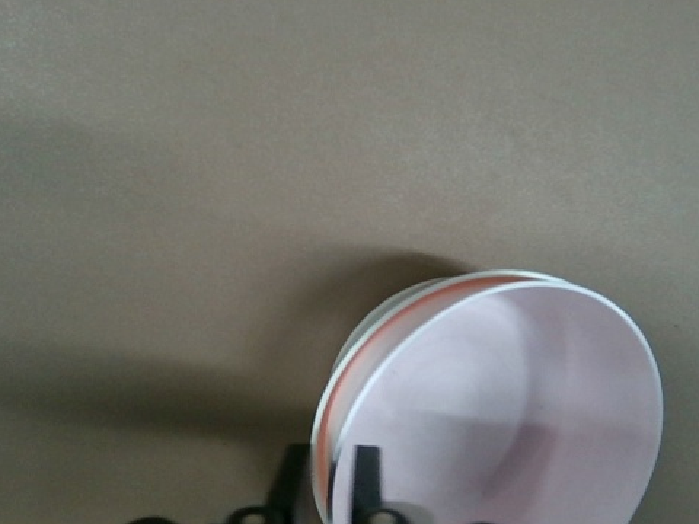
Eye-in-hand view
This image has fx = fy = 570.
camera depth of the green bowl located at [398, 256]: No green bowl in this image.
depth to the pink bowl located at [510, 399]: 8 inches.
white bowl in frame: 1.
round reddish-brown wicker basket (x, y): No round reddish-brown wicker basket in this image.
